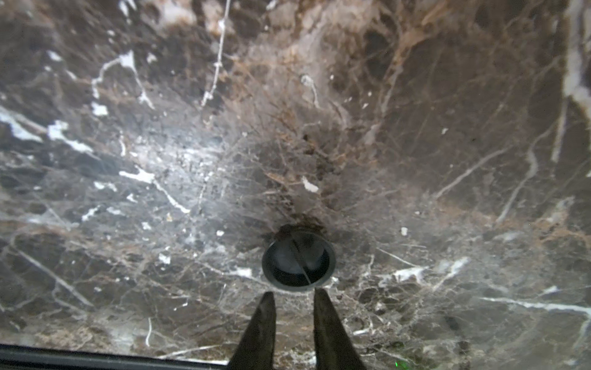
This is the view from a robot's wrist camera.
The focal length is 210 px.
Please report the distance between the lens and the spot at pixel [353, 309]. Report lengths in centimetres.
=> 13.3 cm
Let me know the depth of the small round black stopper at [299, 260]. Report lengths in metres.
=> 0.109 m
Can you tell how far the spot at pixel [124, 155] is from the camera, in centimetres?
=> 8.4 cm
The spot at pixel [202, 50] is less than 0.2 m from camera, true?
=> yes
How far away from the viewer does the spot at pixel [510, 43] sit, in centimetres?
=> 7.6 cm
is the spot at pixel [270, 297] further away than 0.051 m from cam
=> yes
